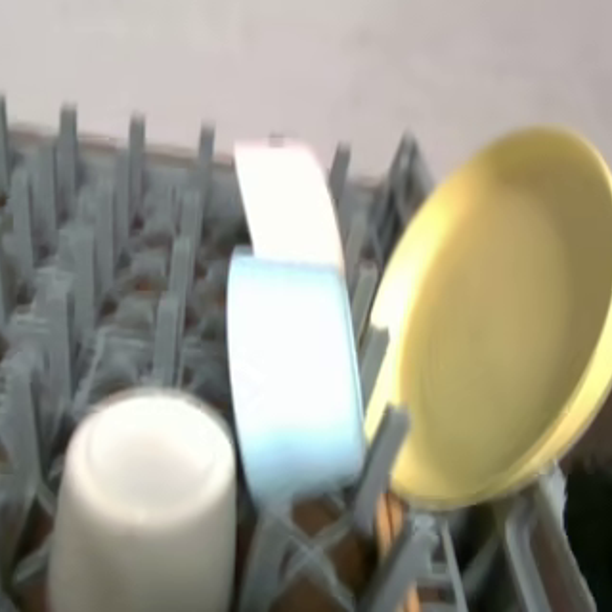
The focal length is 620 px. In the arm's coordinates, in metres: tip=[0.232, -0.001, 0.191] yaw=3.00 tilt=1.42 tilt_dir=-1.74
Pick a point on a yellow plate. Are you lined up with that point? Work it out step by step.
Yellow plate: at (511, 284)
Spot straight below the gripper: below the picture
Gap right in the picture: about 0.133 m
Gap up in the picture: about 0.184 m
Picture right, in the arm's axes = (cos(yaw), sin(yaw)) = (cos(3.00), sin(3.00)) = (-0.990, 0.141)
Picture up, in the arm's axes = (-sin(yaw), cos(yaw)) = (-0.141, -0.990)
Move = gap right * picture right + gap up * picture up = 0.133 * (-0.990, 0.141) + 0.184 * (-0.141, -0.990) = (-0.158, -0.163) m
Goal = tip + move = (0.232, -0.001) + (-0.158, -0.163) = (0.074, -0.164) m
Distance to move = sqrt((-0.158)^2 + (-0.163)^2) = 0.227 m
Lined up (within 0.02 m)? 0.227 >= 0.02, so no
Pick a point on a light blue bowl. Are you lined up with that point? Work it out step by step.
Light blue bowl: at (297, 410)
Spot straight below the gripper: below the picture
Gap right in the picture: about 0.029 m
Gap up in the picture: about 0.102 m
Picture right, in the arm's axes = (cos(yaw), sin(yaw)) = (cos(3.00), sin(3.00)) = (-0.990, 0.141)
Picture up, in the arm's axes = (-sin(yaw), cos(yaw)) = (-0.141, -0.990)
Move = gap right * picture right + gap up * picture up = 0.029 * (-0.990, 0.141) + 0.102 * (-0.141, -0.990) = (-0.043, -0.097) m
Goal = tip + move = (0.232, -0.001) + (-0.043, -0.097) = (0.189, -0.098) m
Distance to move = sqrt((-0.043)^2 + (-0.097)^2) = 0.106 m
Lined up (within 0.02 m)? 0.106 >= 0.02, so no
